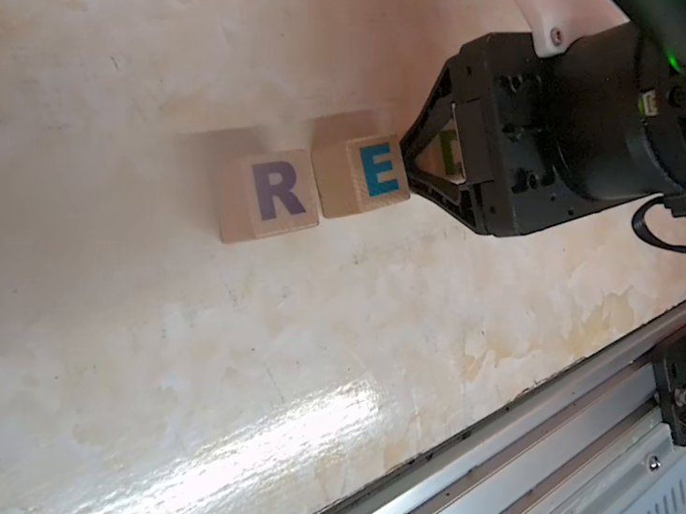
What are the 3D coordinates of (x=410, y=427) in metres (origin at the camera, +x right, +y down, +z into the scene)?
(0.034, 0.076, 0.306)

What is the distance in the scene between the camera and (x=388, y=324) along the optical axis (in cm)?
30.2

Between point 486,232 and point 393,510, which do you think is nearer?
point 486,232

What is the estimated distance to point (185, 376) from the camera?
0.820ft

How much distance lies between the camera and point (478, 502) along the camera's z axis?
1.077 feet

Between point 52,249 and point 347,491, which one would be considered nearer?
point 52,249

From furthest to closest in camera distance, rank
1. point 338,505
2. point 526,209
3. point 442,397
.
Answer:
point 442,397, point 338,505, point 526,209

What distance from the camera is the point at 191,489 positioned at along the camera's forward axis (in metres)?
0.251

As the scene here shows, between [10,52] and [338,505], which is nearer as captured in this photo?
[10,52]

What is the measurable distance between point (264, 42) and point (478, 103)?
10.3 centimetres

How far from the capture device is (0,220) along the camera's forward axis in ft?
0.722

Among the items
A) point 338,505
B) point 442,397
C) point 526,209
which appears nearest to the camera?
point 526,209

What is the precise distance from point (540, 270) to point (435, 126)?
0.142 metres

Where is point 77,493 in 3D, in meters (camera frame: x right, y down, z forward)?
(-0.088, 0.075, 0.230)

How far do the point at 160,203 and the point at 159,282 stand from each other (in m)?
0.028

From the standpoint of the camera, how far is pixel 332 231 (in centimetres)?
28.7

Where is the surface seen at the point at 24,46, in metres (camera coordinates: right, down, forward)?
(-0.106, -0.068, 0.225)

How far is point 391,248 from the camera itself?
11.98 inches

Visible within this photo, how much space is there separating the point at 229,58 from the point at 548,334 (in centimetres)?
22.9

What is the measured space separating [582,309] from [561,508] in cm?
11.1

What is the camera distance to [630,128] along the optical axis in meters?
0.193

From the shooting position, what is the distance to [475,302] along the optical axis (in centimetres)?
33.2

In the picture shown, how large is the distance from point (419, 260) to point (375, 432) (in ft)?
0.263
